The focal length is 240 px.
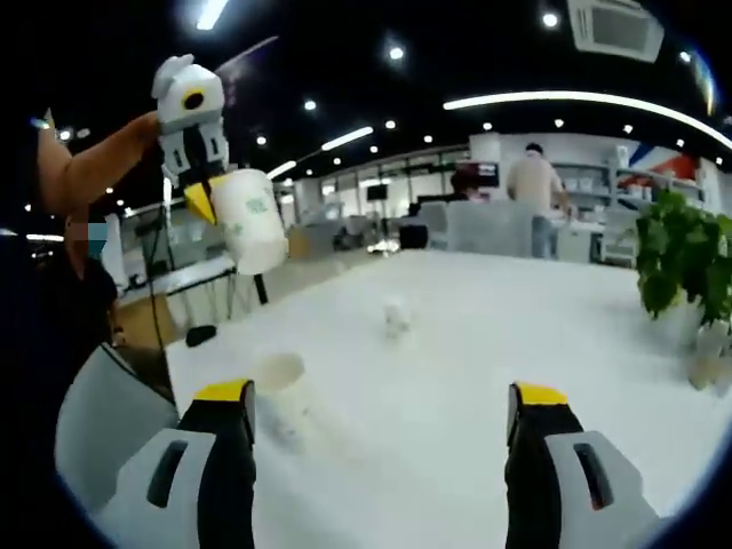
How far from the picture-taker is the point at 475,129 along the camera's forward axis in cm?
418.1

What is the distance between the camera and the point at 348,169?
5540mm

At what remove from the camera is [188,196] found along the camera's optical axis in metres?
0.168

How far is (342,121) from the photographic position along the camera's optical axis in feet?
12.457

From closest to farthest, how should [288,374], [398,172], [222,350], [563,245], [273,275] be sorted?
[288,374] < [222,350] < [563,245] < [273,275] < [398,172]

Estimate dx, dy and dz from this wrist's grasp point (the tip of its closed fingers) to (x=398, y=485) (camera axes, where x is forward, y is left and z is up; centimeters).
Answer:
(4.6, -0.9, -14.9)

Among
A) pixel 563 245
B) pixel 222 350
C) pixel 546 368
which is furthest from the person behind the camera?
pixel 563 245

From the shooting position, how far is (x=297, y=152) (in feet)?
16.284

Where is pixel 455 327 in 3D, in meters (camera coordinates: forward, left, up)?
(0.470, -0.159, -0.100)

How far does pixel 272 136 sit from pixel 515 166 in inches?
165.86

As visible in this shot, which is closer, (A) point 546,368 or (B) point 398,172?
(A) point 546,368

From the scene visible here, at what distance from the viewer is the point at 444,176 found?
529.8 centimetres

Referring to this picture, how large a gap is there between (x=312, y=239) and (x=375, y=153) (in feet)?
8.620

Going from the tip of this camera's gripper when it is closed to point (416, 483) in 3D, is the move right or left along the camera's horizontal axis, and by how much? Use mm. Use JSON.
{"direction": "right", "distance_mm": 27}

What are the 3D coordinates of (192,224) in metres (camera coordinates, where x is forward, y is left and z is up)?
(4.756, 4.723, 1.373)

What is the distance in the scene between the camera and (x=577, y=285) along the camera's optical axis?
571 mm

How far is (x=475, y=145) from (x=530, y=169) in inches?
125.96

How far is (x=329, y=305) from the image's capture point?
655mm

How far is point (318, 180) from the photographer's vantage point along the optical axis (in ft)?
18.115

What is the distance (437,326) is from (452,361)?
0.410 feet

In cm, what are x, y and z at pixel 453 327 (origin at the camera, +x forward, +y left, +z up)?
(47.1, -15.4, -10.0)

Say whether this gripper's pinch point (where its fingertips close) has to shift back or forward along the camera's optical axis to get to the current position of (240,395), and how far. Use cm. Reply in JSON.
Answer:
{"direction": "back", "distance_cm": 4.3}

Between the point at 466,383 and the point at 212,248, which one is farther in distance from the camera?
the point at 212,248

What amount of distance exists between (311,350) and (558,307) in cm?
57.7

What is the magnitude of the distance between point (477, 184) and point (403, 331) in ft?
9.344

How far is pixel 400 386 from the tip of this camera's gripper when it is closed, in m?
0.225

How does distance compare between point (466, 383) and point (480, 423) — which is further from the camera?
point (466, 383)
